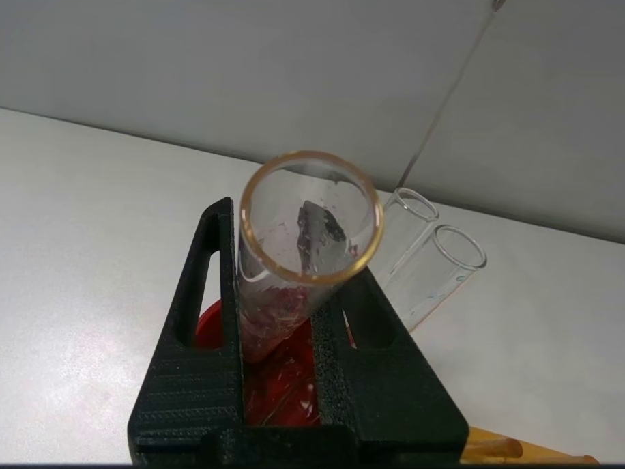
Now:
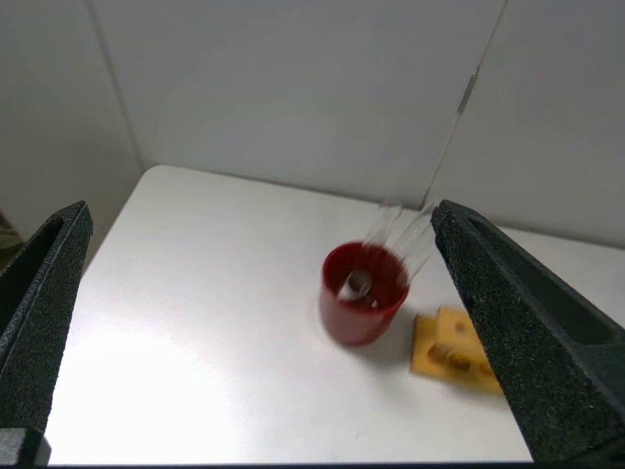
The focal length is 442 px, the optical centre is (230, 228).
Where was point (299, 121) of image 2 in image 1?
[176, 21]
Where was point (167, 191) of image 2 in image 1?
out of view
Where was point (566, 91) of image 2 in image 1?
out of view
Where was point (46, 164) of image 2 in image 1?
out of view
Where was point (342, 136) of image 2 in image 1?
[258, 53]
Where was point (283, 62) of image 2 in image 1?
out of view
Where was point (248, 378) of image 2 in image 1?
out of view
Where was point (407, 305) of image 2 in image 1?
hidden
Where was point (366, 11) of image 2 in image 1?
out of view
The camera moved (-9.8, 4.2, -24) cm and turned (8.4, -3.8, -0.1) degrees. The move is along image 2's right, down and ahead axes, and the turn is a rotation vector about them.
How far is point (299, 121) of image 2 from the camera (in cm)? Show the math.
Match in image 1: (176, 21)
Lens distortion: small
With the camera's turn undone = (176, 21) rotated by (-8.4, 3.8, 0.1) degrees = (208, 96)
Disparity in x = 208 − 299 = -91 px
Pixels from centre = 208 − 230 = -22 px
Depth = (focal length × move right − pixels from centre × move ahead) / disparity = (442 × (-9.8) − (-22) × (-24)) / (-91) = (-4331.6 − 528) / (-91) = -4859.6 / (-91) = 53.4 cm
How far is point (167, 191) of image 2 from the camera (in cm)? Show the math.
Match in image 1: out of view, so can't triangulate
Estimated depth ≈ 65.0 cm
